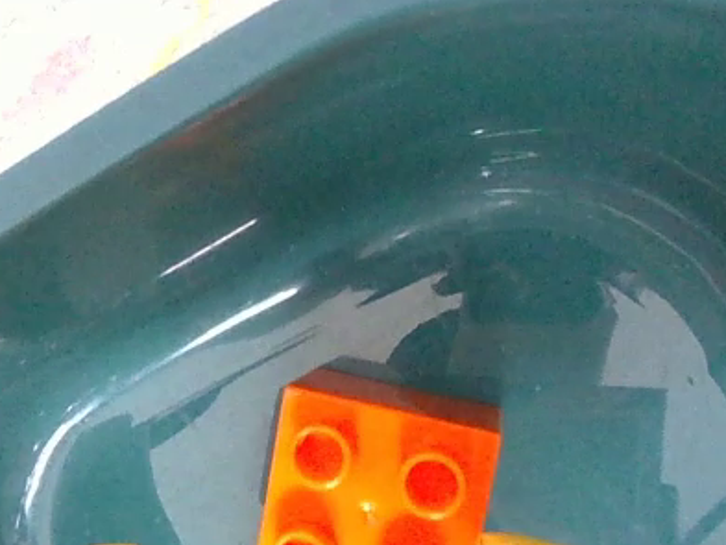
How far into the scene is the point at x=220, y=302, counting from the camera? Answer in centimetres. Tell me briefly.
It's about 11.9 cm away.

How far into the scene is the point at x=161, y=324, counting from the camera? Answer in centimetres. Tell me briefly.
It's about 11.8 cm away.

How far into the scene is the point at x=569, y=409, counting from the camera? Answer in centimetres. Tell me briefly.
It's about 11.5 cm away.

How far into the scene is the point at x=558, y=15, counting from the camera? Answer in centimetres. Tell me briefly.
It's about 6.1 cm away.

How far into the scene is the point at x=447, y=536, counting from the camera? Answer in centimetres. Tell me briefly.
It's about 10.1 cm away.

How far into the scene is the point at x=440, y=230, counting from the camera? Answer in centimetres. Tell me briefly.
It's about 11.5 cm away.

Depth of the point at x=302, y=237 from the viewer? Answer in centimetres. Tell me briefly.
That's 11.0 cm.

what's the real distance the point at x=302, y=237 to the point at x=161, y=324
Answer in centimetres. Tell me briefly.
Somewhere around 2.9 cm.

